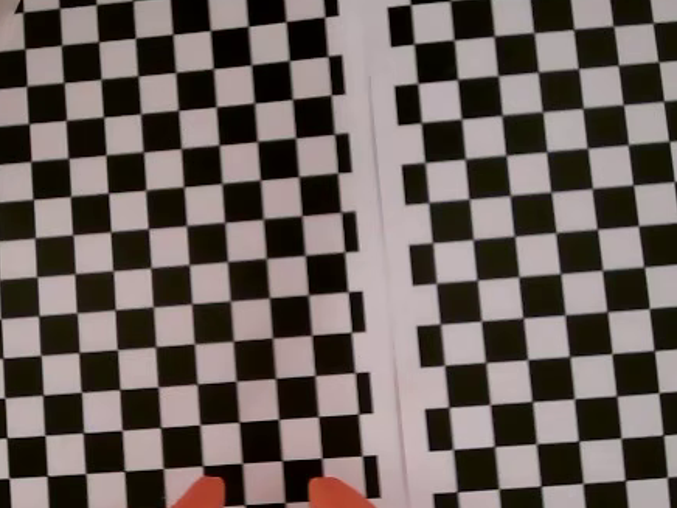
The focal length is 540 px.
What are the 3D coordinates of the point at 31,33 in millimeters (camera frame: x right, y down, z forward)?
(-54, -39, 90)

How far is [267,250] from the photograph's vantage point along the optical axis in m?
0.092

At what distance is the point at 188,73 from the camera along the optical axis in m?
0.092

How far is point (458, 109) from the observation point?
94 millimetres

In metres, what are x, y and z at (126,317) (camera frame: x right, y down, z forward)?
(-0.037, 0.011, 0.091)

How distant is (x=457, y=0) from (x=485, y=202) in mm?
35

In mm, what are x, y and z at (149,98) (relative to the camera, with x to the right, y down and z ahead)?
(-33, -27, 91)

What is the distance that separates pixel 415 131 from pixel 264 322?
0.137 feet

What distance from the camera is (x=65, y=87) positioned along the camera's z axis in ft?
0.298

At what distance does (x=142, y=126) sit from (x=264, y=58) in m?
0.025

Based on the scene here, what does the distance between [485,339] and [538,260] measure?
0.052 ft

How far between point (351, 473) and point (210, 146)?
0.060m

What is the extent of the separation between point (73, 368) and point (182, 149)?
4.2 centimetres

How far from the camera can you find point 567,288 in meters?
0.094

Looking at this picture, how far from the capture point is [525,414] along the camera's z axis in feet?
0.308

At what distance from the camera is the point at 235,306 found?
9.2 centimetres

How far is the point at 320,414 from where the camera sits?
93 mm

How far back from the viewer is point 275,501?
9.2cm
